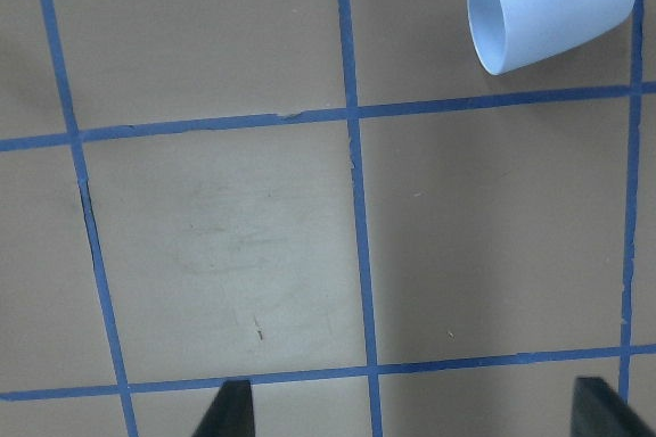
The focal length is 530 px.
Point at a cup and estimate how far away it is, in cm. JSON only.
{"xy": [522, 26], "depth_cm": 36.6}
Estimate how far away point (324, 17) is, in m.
0.431
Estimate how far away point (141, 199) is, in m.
0.465
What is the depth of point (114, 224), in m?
0.470
